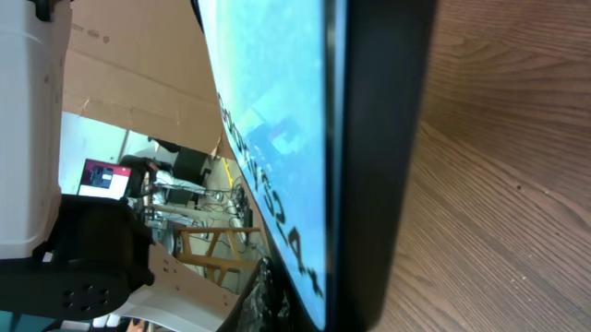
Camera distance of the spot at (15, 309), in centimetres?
23

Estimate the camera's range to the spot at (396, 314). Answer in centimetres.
40

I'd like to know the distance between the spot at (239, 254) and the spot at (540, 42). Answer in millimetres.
2275

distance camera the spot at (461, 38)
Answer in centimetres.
42

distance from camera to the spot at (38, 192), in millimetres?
203

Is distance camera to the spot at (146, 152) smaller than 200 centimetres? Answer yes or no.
No.

